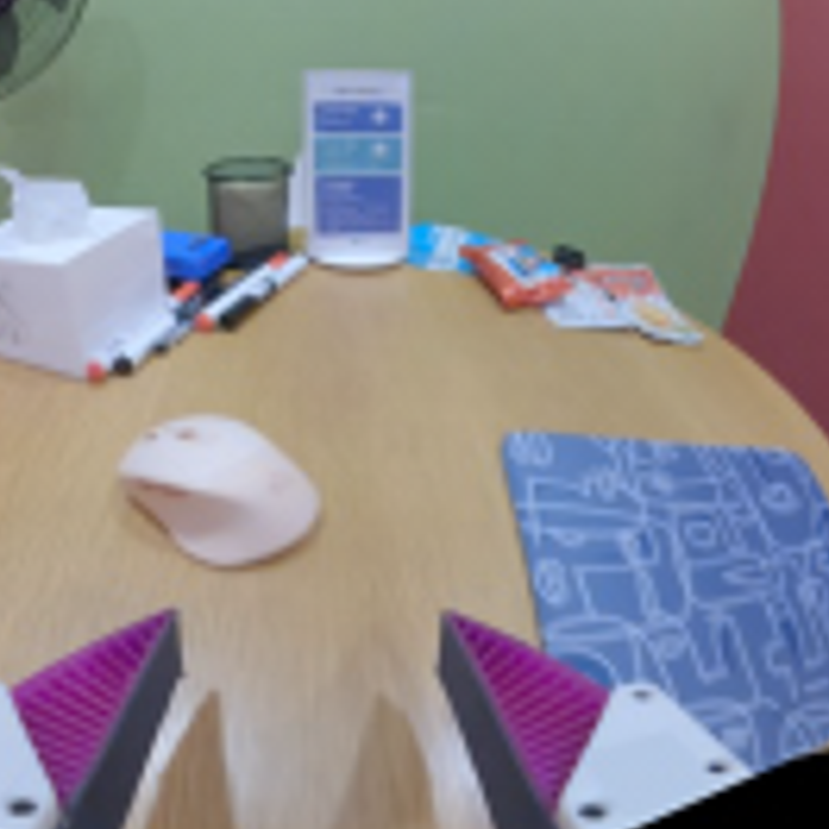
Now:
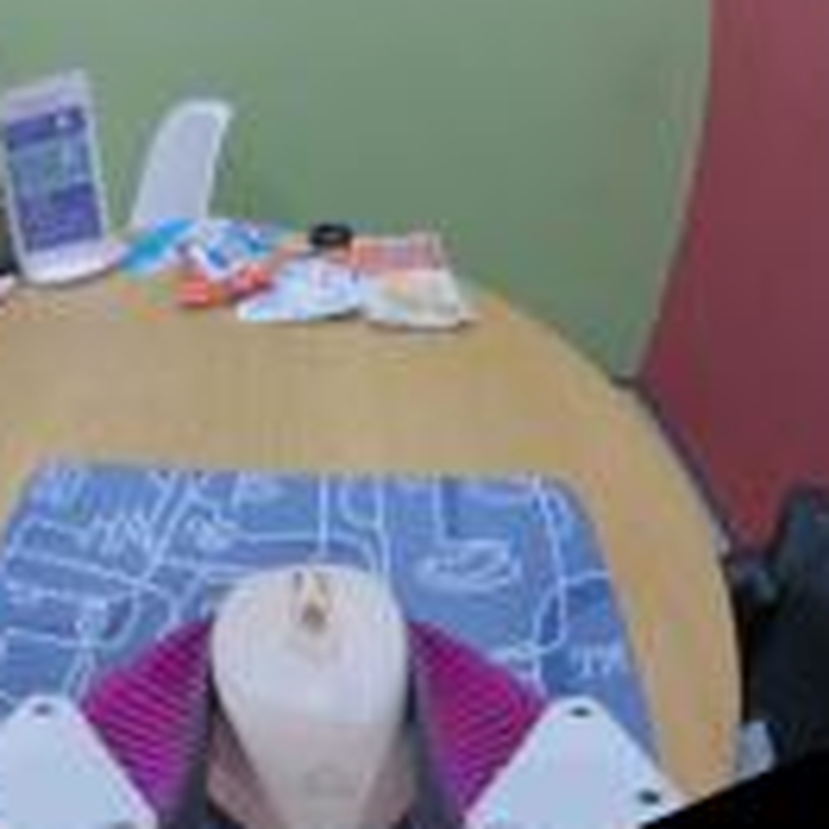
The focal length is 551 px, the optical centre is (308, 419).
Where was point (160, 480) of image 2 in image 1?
[604, 446]
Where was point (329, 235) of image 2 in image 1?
[567, 256]
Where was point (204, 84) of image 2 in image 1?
hidden
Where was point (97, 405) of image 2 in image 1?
[501, 385]
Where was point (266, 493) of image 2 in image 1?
[672, 455]
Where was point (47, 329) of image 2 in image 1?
[383, 312]
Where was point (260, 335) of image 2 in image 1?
[581, 338]
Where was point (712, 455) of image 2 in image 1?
hidden
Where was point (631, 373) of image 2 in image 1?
hidden
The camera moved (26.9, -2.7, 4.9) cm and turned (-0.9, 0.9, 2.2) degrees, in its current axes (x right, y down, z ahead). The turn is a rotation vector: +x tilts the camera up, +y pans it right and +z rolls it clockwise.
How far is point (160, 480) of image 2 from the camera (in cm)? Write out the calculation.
Match in image 1: (604, 446)
Lens distortion: too large to triangulate
Estimated depth ≈ 28.2 cm
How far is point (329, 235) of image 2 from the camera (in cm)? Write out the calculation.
Match in image 1: (567, 256)
Lens distortion: too large to triangulate
Estimated depth ≈ 52.4 cm
